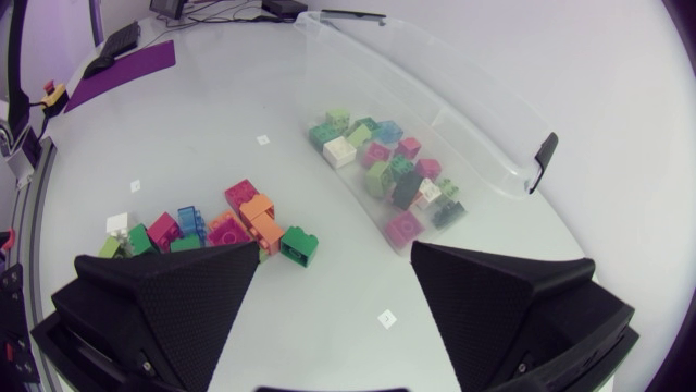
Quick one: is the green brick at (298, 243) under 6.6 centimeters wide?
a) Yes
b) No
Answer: a
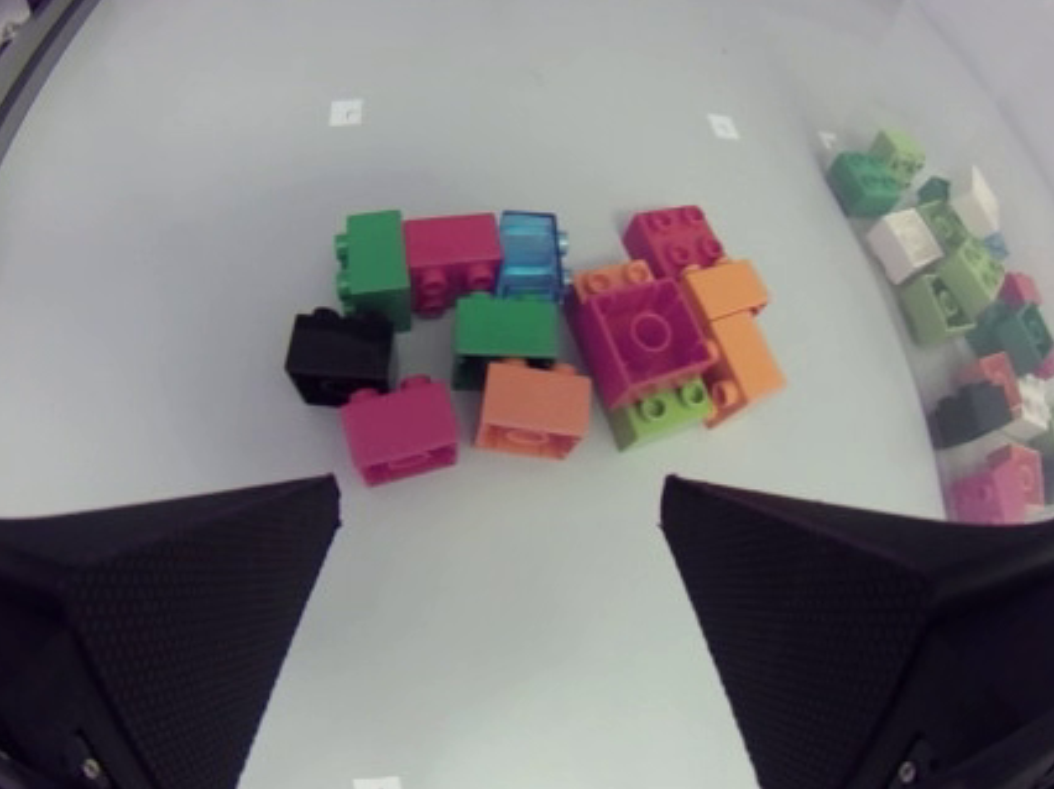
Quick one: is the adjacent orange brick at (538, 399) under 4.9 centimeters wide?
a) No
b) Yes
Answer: b
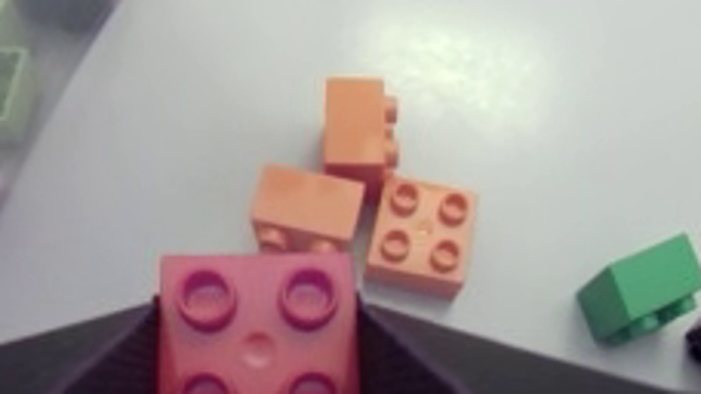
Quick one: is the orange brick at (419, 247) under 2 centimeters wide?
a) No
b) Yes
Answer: a
